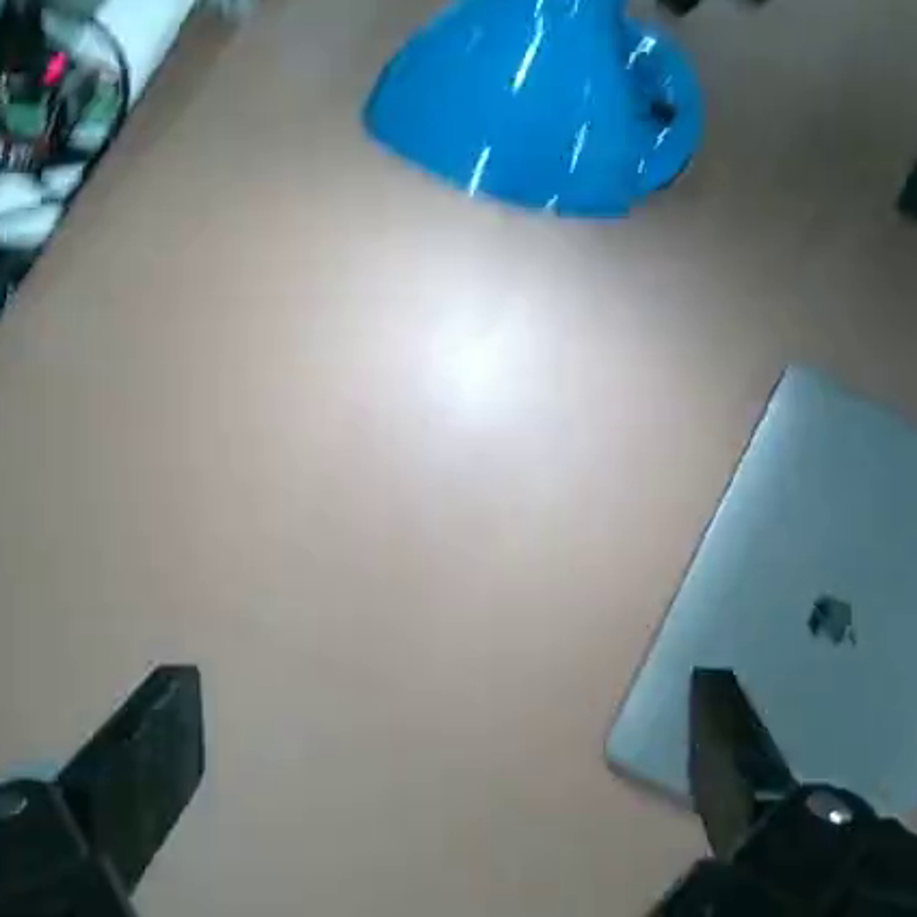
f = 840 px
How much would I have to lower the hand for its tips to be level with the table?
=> approx. 428 millimeters
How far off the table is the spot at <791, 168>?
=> approx. 0 millimeters
